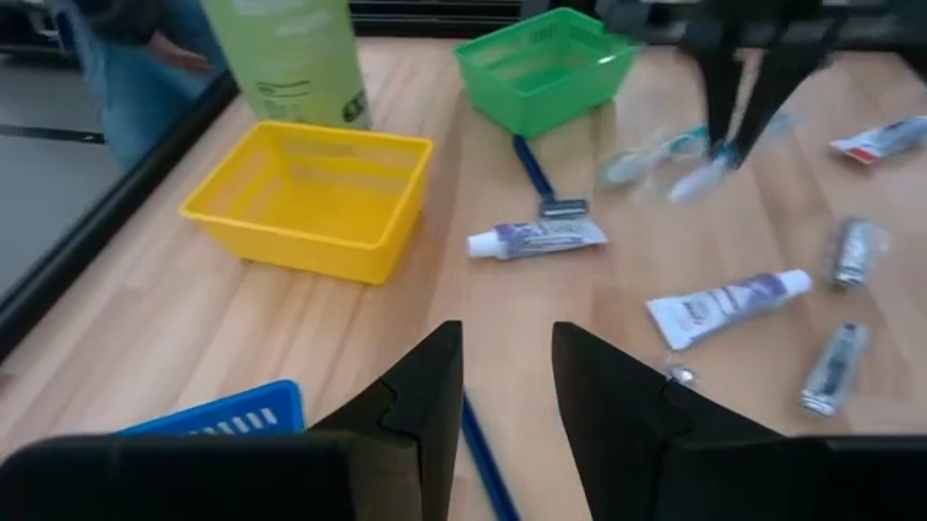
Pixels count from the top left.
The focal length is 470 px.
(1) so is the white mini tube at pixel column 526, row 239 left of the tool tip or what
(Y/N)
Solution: N
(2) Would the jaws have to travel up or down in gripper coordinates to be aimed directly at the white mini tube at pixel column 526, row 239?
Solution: down
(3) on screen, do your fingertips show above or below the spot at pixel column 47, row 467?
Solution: above
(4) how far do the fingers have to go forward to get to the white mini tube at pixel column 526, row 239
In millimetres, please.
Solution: 222 mm
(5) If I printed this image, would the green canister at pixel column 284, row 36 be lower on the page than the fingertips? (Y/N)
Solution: N
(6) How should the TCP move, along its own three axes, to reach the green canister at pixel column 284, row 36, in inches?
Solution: 5.9 in left; 3.8 in up; 11.5 in forward
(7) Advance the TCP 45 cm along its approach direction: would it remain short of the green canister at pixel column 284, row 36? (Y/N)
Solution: N
